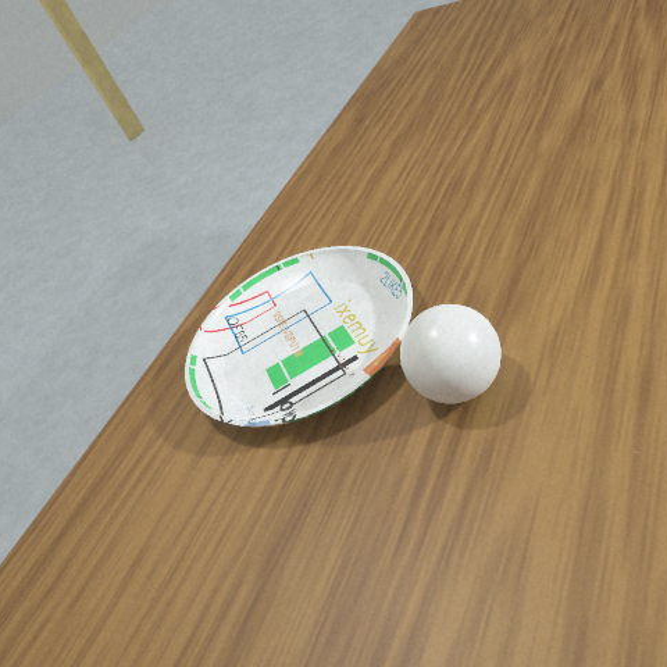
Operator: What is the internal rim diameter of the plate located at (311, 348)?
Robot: 168mm.
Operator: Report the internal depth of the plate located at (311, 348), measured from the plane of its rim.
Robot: 15mm.
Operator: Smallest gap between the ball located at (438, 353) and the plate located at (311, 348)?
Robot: 14mm.
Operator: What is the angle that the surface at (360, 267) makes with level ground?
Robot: 32°.
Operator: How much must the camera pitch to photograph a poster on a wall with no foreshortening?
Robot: 39°.
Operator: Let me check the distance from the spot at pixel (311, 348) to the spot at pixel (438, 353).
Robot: 131mm.
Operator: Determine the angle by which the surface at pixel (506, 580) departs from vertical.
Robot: 90°.
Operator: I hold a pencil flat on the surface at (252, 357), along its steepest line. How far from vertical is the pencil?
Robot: 90°.
